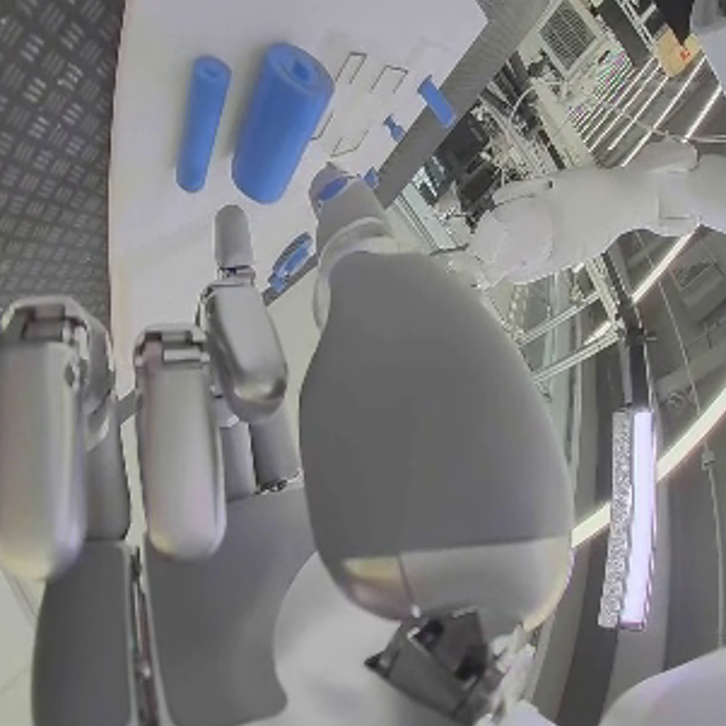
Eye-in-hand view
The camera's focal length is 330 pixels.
Check: the spot at pixel 312,68 nearer than 20 centimetres to camera? Return JSON. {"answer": true}
which one closer to camera, the spot at pixel 360,126 or the spot at pixel 129,51? Return JSON. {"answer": "spot at pixel 129,51"}
how far is the spot at pixel 360,126 from the spot at pixel 83,15 in real life
I need it in centimetres. Return JSON. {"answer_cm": 23.2}
Estimate how far from the lens the spot at pixel 155,56 is. I need it in centimetres. Return JSON. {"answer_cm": 7.2}
How far is the spot at pixel 488,34 to the spot at pixel 129,51? I need it in centimetres. Return JSON. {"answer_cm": 43.0}
How far does the camera sit from the spot at pixel 488,34? I need it in centimetres. Return JSON. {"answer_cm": 31.4}
How far does the spot at pixel 92,244 lie from the point of view of this shot? I need it in centimetres. Return JSON. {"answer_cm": 11.5}
Can you tell how far the spot at pixel 83,15 is from the camera? I need it in centimetres. Return JSON. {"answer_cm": 4.4}
